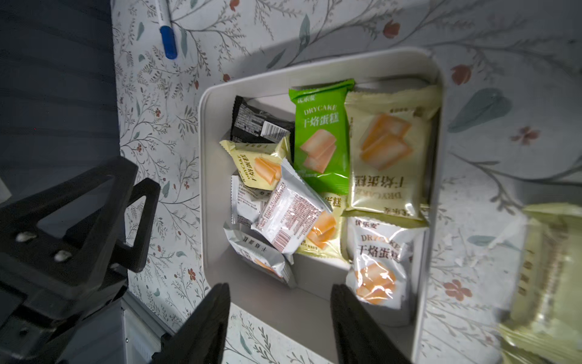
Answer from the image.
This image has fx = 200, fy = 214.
Question: How far must the end effector move forward until its tips are level with the pale yellow packet at column 257, row 160? Measure in inches.
Answer: 4.3

Question: how far to the storage box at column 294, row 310 from the fingertips
Measure in inches.
Answer: 4.3

Question: Fingertips to the blue-capped marker, what's the distance? Measure in inches.
Answer: 13.5

Question: Left of the end effector or right of it, where's the green packet at column 322, row 140?
Answer: right

Question: What forward distance along the gripper's pointing direction separates the fingertips from the green packet at column 322, row 140? Measure in inches.
Answer: 3.6

Question: In order to align with the pale yellow packet at column 257, row 160, should the arm translate left or right?
Answer: left

Question: depth of the black packet at column 257, row 126
Measure in inches.
Answer: 7.9

